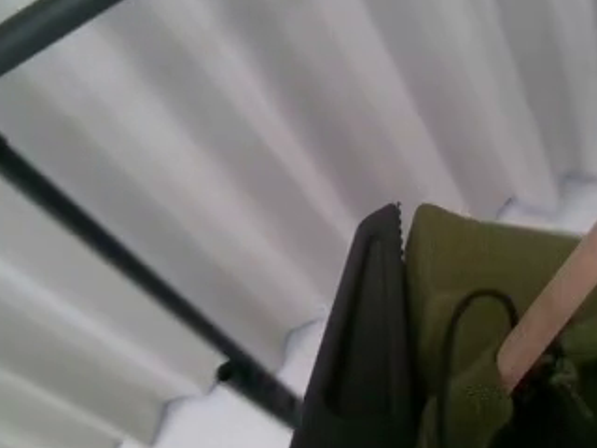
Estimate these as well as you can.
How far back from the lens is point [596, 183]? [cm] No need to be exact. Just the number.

143

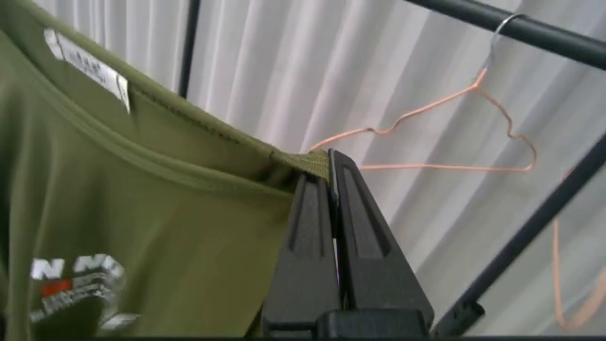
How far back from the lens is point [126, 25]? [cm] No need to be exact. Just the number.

158

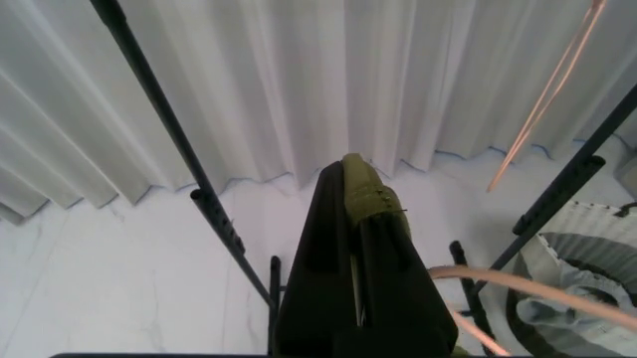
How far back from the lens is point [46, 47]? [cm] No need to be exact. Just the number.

97

